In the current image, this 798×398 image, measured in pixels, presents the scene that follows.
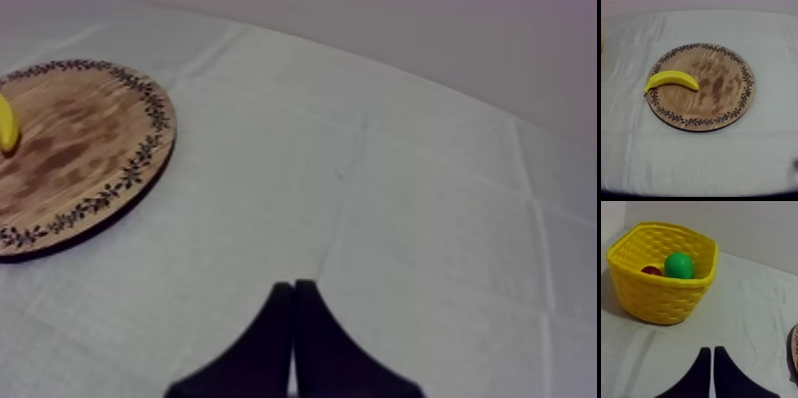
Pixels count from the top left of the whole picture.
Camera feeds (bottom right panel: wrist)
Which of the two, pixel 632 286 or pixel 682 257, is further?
pixel 682 257

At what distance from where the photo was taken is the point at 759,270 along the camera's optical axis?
0.614m

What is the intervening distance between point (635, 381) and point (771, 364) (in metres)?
0.229

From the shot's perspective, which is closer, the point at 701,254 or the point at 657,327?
the point at 657,327

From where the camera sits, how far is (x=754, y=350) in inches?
13.73

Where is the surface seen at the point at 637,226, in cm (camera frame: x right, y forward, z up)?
(-13.2, 39.7, 15.5)

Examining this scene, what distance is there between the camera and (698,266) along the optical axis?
0.437 meters

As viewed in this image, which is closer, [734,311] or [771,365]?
[771,365]

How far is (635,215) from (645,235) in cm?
27.3

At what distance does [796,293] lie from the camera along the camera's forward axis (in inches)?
21.67

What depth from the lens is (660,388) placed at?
0.252 metres

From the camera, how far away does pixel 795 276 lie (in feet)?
2.109

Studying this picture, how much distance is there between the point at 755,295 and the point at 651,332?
285 mm

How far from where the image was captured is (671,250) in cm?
46.2

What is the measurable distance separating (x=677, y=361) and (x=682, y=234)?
11.21 inches

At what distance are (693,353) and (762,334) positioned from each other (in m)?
0.152

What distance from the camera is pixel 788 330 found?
0.410m

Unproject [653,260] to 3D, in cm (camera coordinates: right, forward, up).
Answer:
(-11.0, 46.6, 9.1)

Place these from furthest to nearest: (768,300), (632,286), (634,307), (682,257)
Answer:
1. (768,300)
2. (682,257)
3. (634,307)
4. (632,286)

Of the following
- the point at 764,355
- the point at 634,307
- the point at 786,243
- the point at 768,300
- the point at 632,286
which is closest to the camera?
the point at 632,286

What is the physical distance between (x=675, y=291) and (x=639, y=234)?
202 millimetres

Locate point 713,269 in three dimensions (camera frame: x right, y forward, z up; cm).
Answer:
(2.3, 31.7, 4.7)

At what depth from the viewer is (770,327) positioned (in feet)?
1.348
